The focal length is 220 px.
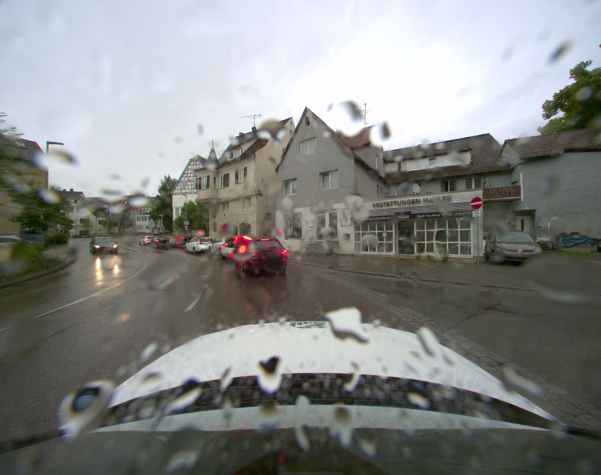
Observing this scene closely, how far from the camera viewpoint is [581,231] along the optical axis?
1649 cm

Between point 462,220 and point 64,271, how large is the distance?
817 inches

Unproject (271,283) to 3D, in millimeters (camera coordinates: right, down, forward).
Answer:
(-1224, 1695, 8218)

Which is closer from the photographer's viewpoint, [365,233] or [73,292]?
[73,292]

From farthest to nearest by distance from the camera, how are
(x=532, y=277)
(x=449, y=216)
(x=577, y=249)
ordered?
(x=577, y=249) → (x=449, y=216) → (x=532, y=277)

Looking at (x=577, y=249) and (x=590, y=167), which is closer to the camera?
(x=577, y=249)

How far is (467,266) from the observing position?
1008 cm

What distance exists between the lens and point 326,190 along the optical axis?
17.1m

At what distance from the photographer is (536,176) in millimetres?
17658

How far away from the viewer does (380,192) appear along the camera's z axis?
21.6 meters

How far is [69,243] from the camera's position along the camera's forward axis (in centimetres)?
1569

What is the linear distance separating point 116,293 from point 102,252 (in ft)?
64.2

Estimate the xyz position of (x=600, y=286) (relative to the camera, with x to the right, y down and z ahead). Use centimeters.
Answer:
(913, 152, 695)

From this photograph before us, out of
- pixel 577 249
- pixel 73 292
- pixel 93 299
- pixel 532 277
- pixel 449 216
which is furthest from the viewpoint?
pixel 577 249

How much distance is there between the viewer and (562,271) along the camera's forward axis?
30.5 ft

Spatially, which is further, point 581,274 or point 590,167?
point 590,167

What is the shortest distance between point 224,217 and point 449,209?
22048 mm

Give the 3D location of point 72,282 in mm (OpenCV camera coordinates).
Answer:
(-8525, 1673, 8247)

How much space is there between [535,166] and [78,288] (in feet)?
93.2

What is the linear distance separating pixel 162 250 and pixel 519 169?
125 ft

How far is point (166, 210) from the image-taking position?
68.3 meters

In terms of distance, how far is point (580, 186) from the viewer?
16.5m

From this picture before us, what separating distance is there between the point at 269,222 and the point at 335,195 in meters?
9.11
